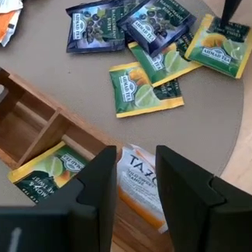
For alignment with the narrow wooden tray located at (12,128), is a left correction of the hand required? yes
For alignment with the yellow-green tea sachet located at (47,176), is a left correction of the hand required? yes
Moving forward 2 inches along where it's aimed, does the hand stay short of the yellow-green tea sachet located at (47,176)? yes
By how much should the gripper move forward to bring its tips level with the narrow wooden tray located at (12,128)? Still 0.176 metres.
